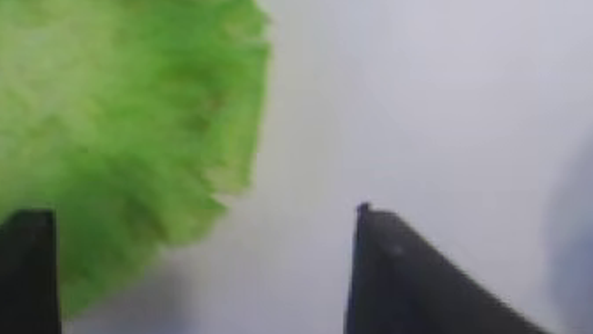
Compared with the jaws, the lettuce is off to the left.
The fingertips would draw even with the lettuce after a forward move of 9.2 centimetres.
